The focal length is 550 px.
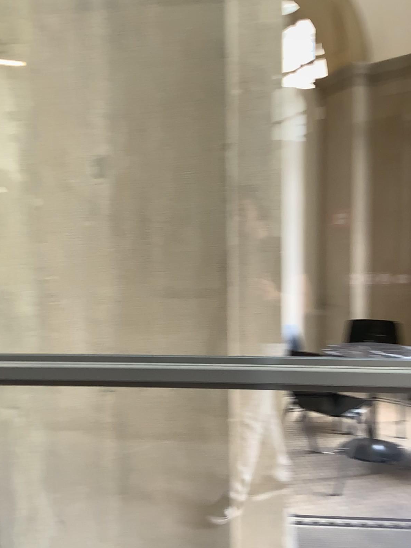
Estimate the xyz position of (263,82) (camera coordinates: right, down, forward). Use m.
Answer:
(0.19, -0.65, 1.88)

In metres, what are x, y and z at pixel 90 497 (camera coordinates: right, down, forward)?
(-0.39, 0.76, 1.83)

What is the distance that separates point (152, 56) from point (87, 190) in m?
0.46

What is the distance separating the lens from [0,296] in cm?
183

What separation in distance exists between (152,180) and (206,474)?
3.20 ft

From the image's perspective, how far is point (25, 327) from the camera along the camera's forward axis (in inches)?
71.4

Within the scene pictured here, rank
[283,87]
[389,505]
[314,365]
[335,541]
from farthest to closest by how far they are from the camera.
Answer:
[389,505], [335,541], [283,87], [314,365]

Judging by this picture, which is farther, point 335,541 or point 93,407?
point 335,541

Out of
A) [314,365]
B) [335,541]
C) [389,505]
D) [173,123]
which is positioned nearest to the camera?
[314,365]

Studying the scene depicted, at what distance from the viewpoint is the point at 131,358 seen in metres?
1.39

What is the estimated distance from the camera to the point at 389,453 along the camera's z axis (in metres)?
3.71

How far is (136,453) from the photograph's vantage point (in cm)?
181

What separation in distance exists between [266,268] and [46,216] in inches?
29.7

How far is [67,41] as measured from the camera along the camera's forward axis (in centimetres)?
176

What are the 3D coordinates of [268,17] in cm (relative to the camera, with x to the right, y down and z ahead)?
(21, -86, 188)

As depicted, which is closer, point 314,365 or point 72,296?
point 314,365

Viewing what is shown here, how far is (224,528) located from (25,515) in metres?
0.69

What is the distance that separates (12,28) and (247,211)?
3.15ft

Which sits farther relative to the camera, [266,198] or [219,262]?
[266,198]

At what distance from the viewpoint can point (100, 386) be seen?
1.70 m

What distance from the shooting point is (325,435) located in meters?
4.00

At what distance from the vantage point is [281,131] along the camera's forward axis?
1881mm

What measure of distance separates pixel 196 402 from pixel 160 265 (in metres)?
0.46
